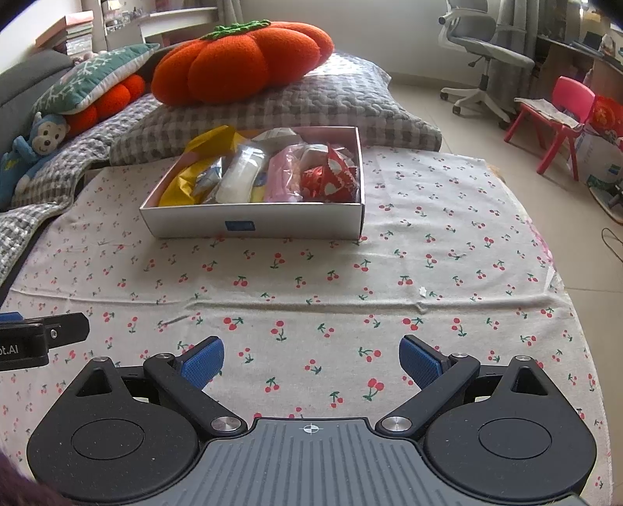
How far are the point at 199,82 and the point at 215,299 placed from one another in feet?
1.23

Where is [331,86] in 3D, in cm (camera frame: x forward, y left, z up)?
(46.1, -3.5, 33.8)

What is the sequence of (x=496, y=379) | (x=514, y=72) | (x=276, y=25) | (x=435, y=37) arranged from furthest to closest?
(x=435, y=37), (x=514, y=72), (x=276, y=25), (x=496, y=379)

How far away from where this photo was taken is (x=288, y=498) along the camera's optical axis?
1.43 inches

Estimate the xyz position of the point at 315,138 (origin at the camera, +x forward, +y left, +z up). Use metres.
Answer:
(0.407, -0.005, 0.197)

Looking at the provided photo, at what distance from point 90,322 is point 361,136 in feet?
1.53

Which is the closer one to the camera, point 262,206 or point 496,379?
point 496,379

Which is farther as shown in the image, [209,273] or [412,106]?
[412,106]

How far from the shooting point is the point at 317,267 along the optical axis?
10.98 inches

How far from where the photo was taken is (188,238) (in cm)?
32.2

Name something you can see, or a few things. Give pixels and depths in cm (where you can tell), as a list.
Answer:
- office chair (483, 43)
- orange pumpkin cushion (241, 58): 36.4 cm
- white cardboard box (253, 224): 29.4 cm
- cherry-print cloth (428, 253): 28.4 cm

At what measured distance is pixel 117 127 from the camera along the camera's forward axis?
1.743 ft

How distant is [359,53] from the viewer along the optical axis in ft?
5.66

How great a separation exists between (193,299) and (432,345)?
219 mm

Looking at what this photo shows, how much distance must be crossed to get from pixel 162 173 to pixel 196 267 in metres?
0.25

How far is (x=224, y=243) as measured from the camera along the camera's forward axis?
30.8 centimetres

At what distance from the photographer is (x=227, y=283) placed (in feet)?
0.89

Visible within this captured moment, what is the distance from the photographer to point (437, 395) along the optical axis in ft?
0.21
